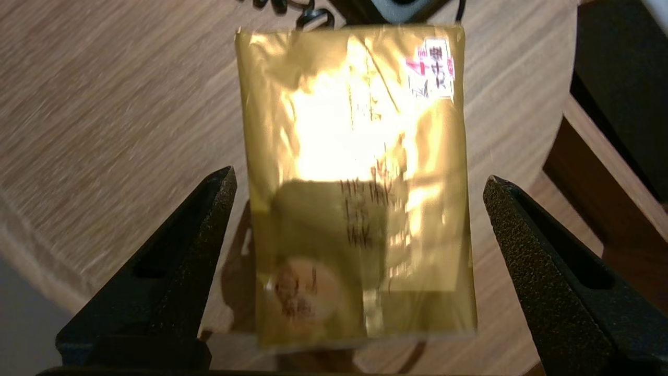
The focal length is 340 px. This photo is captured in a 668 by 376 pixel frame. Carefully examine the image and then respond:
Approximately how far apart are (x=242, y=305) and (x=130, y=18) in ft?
0.57

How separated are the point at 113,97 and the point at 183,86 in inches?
1.56

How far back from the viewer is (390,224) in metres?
0.12

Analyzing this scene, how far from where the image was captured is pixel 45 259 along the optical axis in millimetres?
195

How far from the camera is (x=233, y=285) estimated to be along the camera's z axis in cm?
20.1

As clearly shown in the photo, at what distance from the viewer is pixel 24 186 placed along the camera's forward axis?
19.1cm

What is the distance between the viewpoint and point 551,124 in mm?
170

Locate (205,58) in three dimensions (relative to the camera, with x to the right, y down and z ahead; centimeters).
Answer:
(-7.3, -7.5, 19.3)

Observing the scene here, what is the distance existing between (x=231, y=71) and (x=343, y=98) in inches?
3.93

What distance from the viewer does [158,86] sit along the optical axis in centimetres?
19.3

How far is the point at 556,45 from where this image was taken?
165 millimetres

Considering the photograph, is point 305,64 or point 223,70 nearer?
point 305,64

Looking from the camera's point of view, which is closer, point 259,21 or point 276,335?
point 276,335

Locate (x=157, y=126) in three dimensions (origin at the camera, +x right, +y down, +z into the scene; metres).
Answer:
(-0.102, -0.037, 0.196)

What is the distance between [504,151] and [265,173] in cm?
12.2

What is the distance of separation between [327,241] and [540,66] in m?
0.14

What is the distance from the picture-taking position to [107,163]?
195mm

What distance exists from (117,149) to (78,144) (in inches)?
0.82

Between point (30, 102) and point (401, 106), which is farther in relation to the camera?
point (30, 102)

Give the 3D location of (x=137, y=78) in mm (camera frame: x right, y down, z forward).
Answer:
(-111, -63, 192)

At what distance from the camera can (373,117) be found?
125 mm
